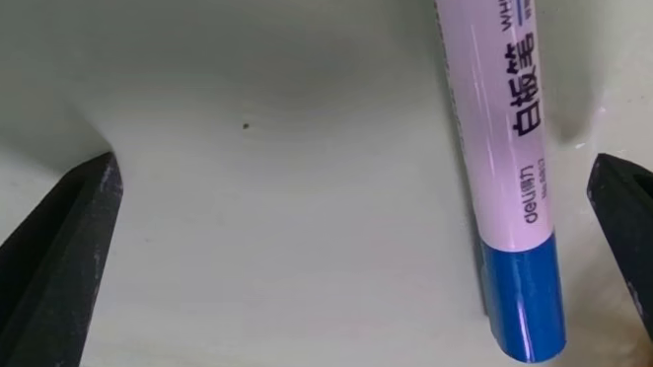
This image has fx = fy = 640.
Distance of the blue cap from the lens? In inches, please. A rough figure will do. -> About 5 inches.
